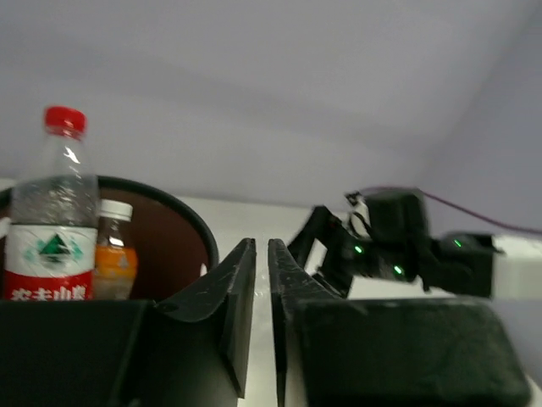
the dark brown round bin @ (x=174, y=241) left or right of hand	Left.
distance camera to the red-capped bottle @ (x=55, y=197)	26.0 cm.
jaw tips to the dark brown round bin @ (x=174, y=241) forward along the approach axis	10.6 cm.
the red-capped bottle @ (x=55, y=197) lateral offset from jaws	16.7 cm to the left.
